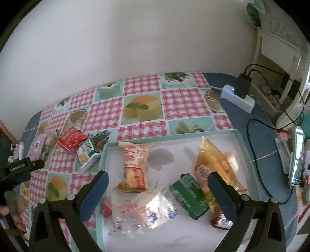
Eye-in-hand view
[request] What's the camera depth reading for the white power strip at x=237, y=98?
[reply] 0.282 m.
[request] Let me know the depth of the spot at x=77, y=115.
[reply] 0.347 m.
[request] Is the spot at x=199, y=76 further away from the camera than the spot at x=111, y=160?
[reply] Yep.
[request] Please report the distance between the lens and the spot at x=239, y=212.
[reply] 0.050 m.
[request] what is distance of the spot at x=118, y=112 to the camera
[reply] 0.325 m.
